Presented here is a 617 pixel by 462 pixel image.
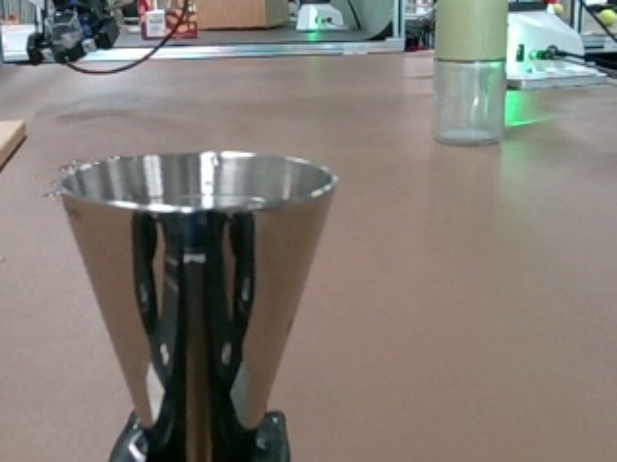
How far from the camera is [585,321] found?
358mm

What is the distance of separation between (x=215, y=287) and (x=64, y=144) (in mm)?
727

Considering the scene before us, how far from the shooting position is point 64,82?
1419mm

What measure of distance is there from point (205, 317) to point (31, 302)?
0.974 feet

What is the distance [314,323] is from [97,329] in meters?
0.10

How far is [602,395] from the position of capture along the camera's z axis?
29.5cm

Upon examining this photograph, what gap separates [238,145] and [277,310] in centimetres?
65.0

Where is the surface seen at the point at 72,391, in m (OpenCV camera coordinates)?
(-0.093, 0.063, 0.294)

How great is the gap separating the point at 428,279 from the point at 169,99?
0.80 meters

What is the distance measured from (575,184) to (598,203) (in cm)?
5.2

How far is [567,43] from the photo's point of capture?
3.919 ft

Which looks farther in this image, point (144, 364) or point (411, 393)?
point (411, 393)

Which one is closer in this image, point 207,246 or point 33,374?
point 207,246

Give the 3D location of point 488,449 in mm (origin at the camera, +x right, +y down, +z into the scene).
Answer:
(59, 73, 261)

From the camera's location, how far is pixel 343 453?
0.845 ft

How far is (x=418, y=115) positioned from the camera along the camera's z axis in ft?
3.08

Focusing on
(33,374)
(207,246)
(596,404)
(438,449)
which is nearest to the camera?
(207,246)

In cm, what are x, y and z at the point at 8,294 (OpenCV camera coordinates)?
(-15.8, 3.4, 38.8)

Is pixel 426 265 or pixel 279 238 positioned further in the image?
pixel 426 265

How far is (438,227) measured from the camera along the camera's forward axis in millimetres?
497

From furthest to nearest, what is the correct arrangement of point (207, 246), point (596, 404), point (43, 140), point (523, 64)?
point (523, 64) → point (43, 140) → point (596, 404) → point (207, 246)

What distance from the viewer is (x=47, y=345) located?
1.094 ft

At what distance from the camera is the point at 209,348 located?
11.5 centimetres
